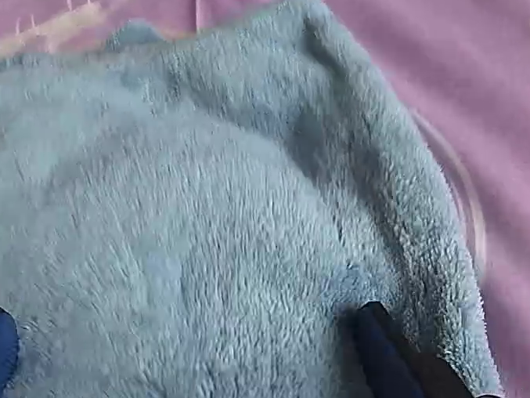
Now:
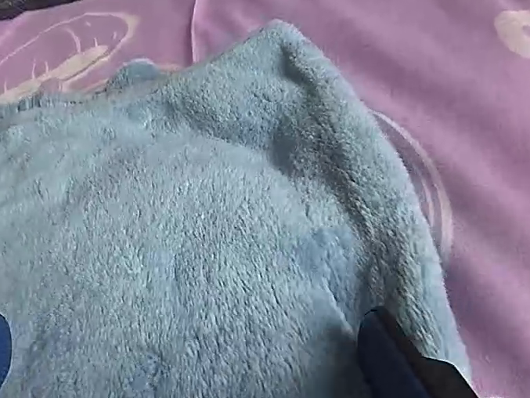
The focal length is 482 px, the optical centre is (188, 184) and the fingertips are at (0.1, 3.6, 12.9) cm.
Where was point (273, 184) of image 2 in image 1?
[299, 189]
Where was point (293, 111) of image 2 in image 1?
[318, 99]
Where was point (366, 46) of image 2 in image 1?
[391, 31]
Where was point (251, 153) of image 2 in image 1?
[269, 145]
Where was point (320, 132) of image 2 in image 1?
[352, 131]
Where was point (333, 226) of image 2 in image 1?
[367, 255]
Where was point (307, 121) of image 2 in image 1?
[335, 113]
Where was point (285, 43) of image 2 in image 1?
[309, 17]
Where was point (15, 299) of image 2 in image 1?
out of view
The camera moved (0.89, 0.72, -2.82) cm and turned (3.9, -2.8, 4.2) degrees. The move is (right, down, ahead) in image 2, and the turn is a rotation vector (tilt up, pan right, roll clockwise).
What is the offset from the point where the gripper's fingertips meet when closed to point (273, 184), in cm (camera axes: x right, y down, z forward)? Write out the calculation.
In image 1: (299, 189)
Lens distortion: small
Corrected for the turn = (299, 189) rotated by (-3.9, 2.8, -4.2) degrees = (326, 213)
Parallax in x = 326 - 273 = 53 px
Pixels from centre = 326 - 188 = 138 px
Depth = (focal length · move right - pixels from centre · move ahead) / parallax = (482 · 0.89 - 138 · (-2.82)) / 53 = (428.98 - (-389.16)) / 53 = 818.14 / 53 = 15.4 cm
Right of the camera = (x - centre x) · depth / focal length = (273 - 188) · 15.4 / 482 = 2.7 cm
Down from the camera = (y - centre y) · depth / focal length = (184 - 184) · 15.4 / 482 = 0.0 cm
From the fingertips = (right, down, depth) - fingertips = (2.7, 0.0, 15.4) - (0.1, 3.6, 12.9) = (2.6, -3.6, 2.5) cm
Between the fingers? no
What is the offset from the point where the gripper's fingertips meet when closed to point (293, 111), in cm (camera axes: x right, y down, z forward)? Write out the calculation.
In image 1: (318, 99)
Lens distortion: small
Corrected for the turn = (318, 99) rotated by (-3.9, 2.8, -4.2) degrees = (337, 121)
Parallax in x = 337 - 293 = 44 px
Pixels from centre = 337 - 188 = 149 px
Depth = (focal length · move right - pixels from centre · move ahead) / parallax = (482 · 0.89 - 149 · (-2.82)) / 44 = (428.98 - (-420.18)) / 44 = 849.16 / 44 = 19.3 cm
Right of the camera = (x - centre x) · depth / focal length = (293 - 188) · 19.3 / 482 = 4.2 cm
Down from the camera = (y - centre y) · depth / focal length = (111 - 184) · 19.3 / 482 = -2.9 cm
From the fingertips = (right, down, depth) - fingertips = (4.2, -2.9, 19.3) - (0.1, 3.6, 12.9) = (4.1, -6.5, 6.4) cm
Between the fingers? no
